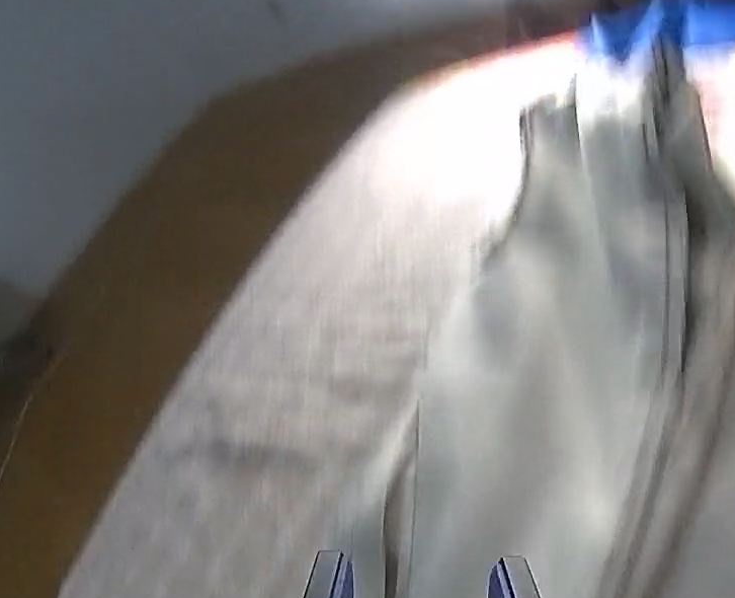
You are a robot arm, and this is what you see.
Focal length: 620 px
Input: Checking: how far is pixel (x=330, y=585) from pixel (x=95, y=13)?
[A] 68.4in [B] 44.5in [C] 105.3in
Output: C
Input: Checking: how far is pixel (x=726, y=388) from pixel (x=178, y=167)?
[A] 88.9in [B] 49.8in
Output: A
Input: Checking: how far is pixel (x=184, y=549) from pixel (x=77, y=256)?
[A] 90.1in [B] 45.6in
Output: A
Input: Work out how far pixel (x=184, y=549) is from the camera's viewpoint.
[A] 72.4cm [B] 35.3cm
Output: B
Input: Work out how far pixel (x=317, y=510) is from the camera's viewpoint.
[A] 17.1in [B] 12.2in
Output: B
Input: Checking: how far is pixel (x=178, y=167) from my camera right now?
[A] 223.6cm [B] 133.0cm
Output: A
